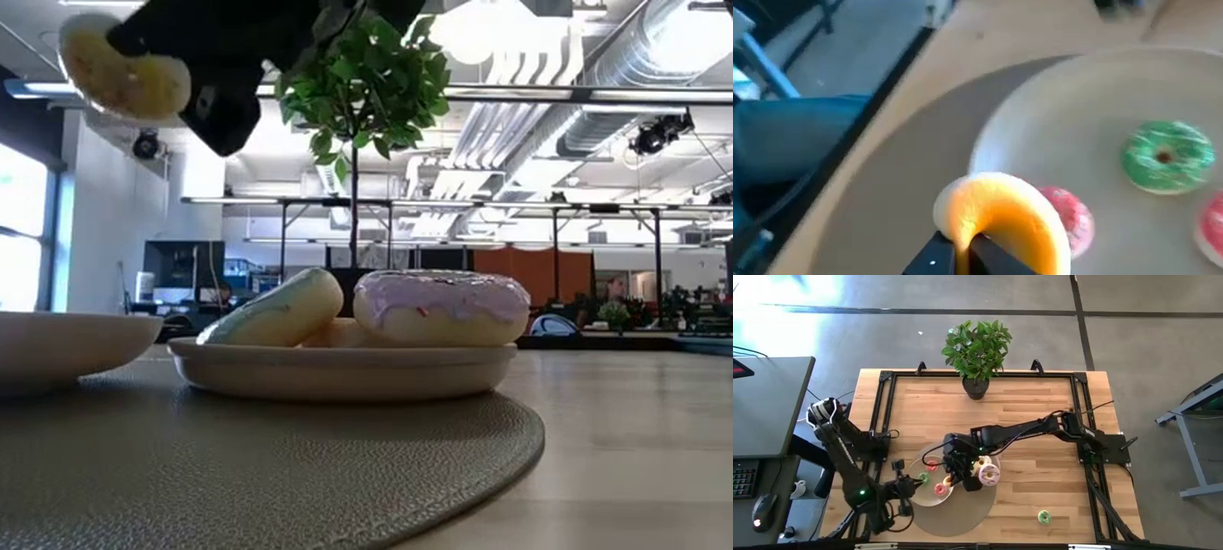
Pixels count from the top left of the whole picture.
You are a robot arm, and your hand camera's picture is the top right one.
> How far would my fingertips travel in a straight line to get to the green mini located at (1166, 154), in cm?
18.1 cm
